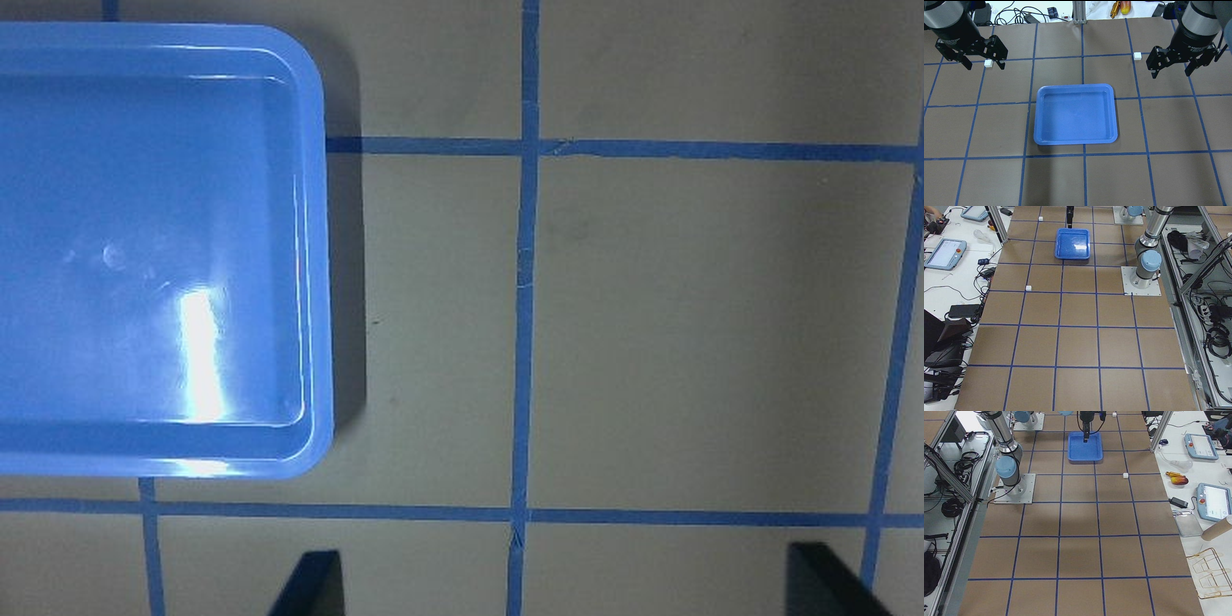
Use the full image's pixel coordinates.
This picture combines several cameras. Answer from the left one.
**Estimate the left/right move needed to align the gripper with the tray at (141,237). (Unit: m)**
0.238 m to the left.

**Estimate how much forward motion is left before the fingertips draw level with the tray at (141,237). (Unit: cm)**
29.4 cm.

